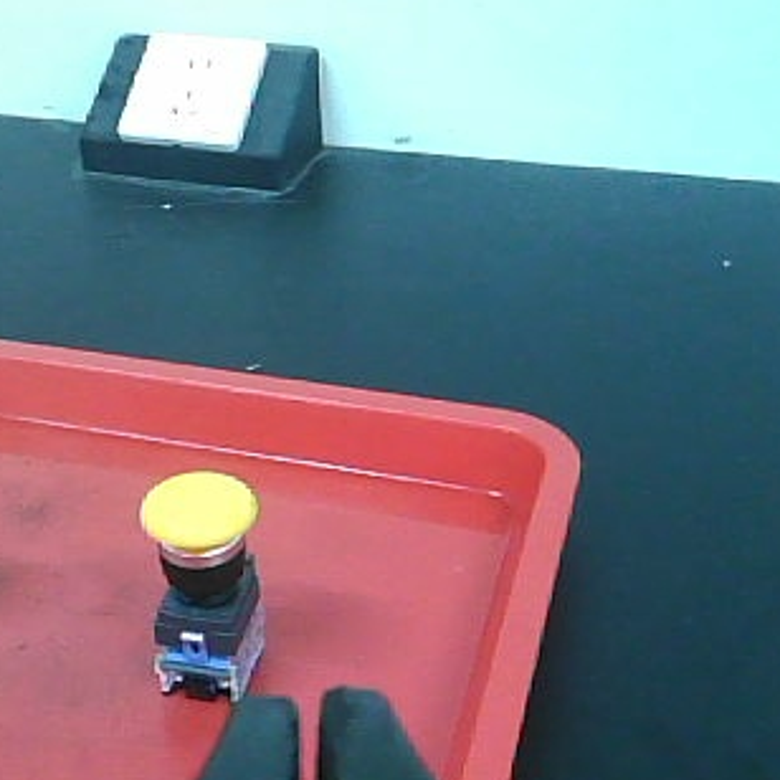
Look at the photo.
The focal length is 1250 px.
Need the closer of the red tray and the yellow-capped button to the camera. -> The yellow-capped button.
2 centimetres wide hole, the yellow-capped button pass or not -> No.
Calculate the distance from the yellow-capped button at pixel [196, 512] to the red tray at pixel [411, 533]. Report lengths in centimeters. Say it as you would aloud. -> Fourteen centimetres.
